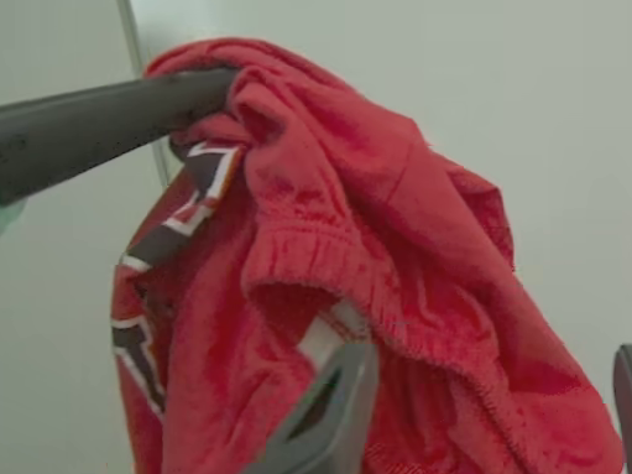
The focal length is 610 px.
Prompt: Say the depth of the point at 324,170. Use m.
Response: 0.179 m

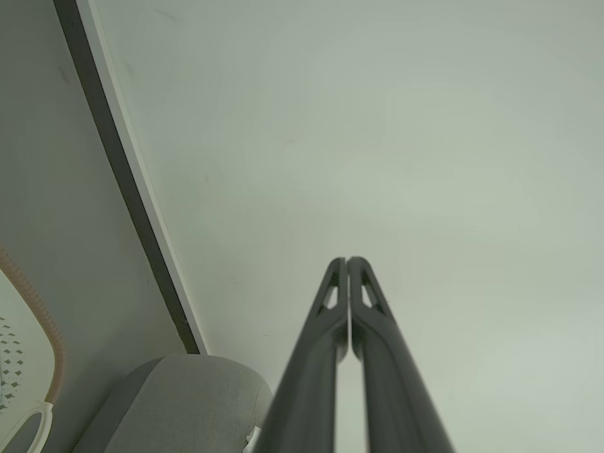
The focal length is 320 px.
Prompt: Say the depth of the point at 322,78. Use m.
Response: 0.562 m

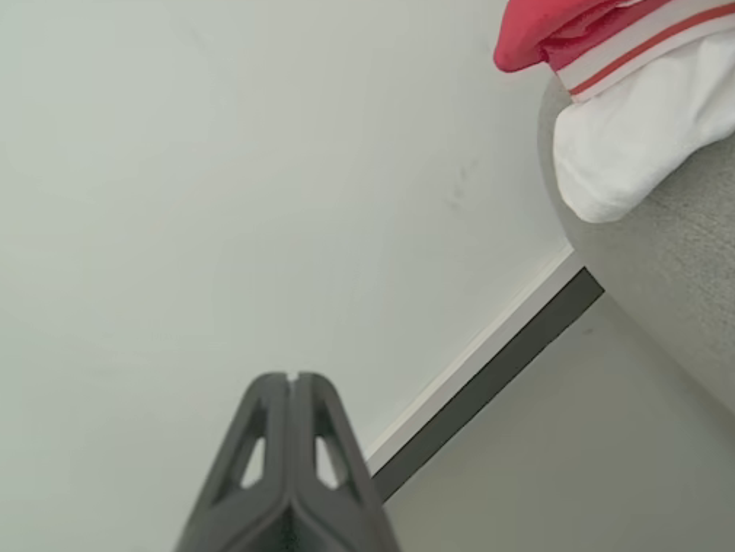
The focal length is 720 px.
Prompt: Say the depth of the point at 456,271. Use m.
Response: 0.744 m

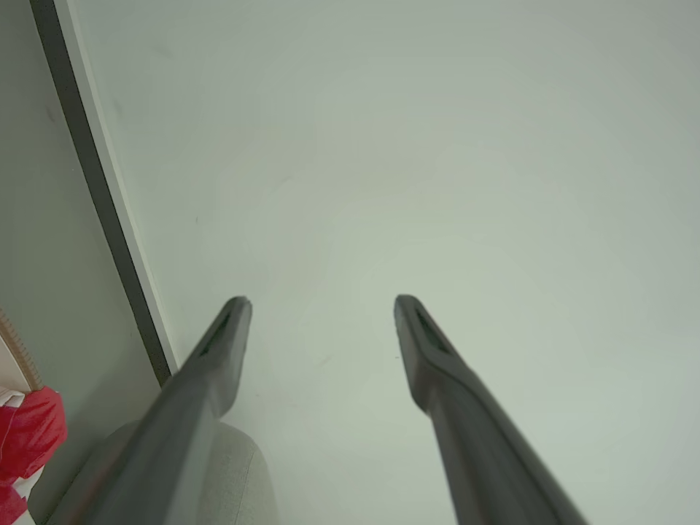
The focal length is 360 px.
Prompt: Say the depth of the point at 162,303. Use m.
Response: 0.752 m

